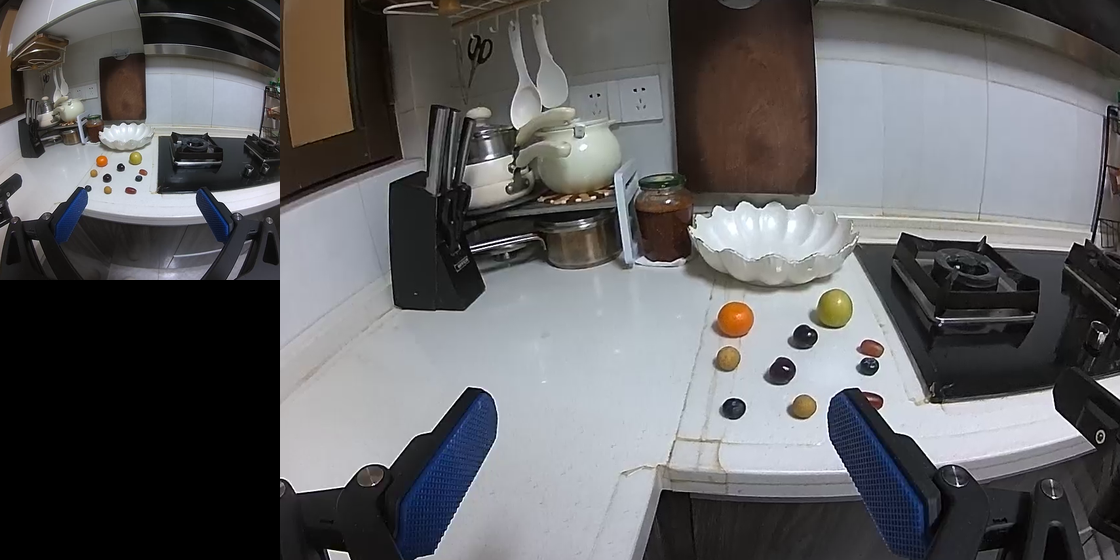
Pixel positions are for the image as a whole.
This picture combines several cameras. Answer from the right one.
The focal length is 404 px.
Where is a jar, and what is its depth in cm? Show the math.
Position in the image: (663, 219)
Edges: (663, 174), (663, 263)
Span in the image = 263 - 174 = 89 px
Physical span: about 15.8 cm
Distance from the camera = focal length * physical span / span in the image = 404 * 15.8 / 89 = 71.7 cm
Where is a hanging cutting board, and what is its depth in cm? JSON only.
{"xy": [746, 93], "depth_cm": 67.1}
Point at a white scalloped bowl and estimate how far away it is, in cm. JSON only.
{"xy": [775, 239], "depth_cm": 74.0}
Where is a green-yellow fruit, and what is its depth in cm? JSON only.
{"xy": [834, 307], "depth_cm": 46.8}
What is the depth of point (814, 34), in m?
0.59
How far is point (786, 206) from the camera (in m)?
0.77
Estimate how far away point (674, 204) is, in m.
0.67
